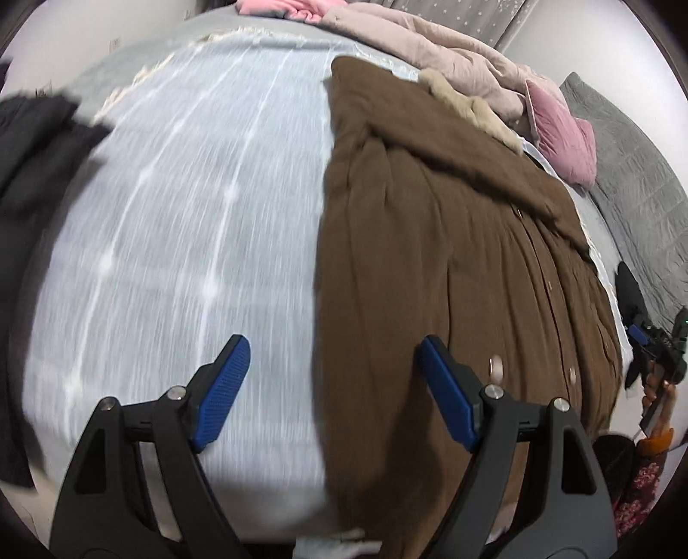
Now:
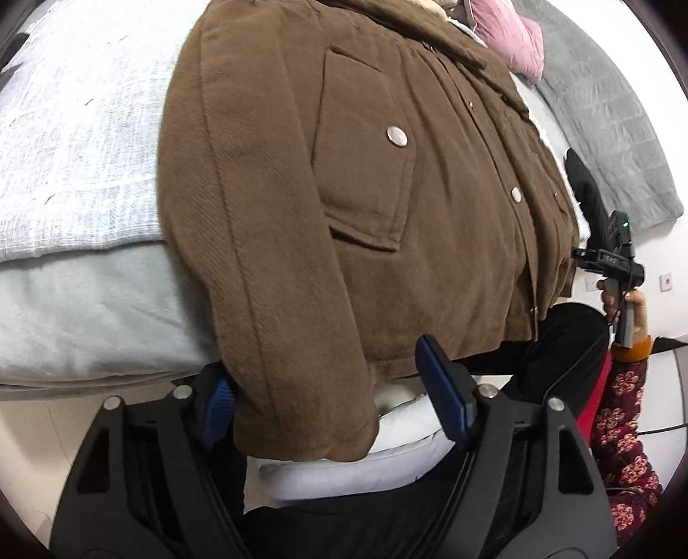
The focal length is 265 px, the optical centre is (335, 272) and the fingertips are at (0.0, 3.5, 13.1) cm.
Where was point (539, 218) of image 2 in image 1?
[587, 388]
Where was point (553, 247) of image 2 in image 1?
[594, 413]
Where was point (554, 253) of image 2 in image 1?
[594, 416]
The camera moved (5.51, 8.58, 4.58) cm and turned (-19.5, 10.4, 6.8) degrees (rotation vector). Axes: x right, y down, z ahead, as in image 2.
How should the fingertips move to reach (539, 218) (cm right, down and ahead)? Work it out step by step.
In image 1: (587, 388)
Lens distortion: too large to triangulate
Depth by eye ≈ 22.5 cm
Right of the camera ≈ 22.7 cm
Down from the camera ≈ -6.0 cm
Offset = (right, down, depth) - fingertips = (22.7, -6.0, 22.5) - (0.0, 3.5, 13.1) = (22.7, -9.5, 9.4) cm
Is that point where the fingertips would close? no
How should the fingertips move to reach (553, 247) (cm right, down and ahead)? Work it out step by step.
In image 1: (594, 413)
Lens distortion: too large to triangulate
Depth by eye ≈ 21.9 cm
Right of the camera ≈ 24.3 cm
Down from the camera ≈ -2.8 cm
Offset = (right, down, depth) - fingertips = (24.3, -2.8, 21.9) - (0.0, 3.5, 13.1) = (24.3, -6.3, 8.8) cm
Is that point where the fingertips would close? no
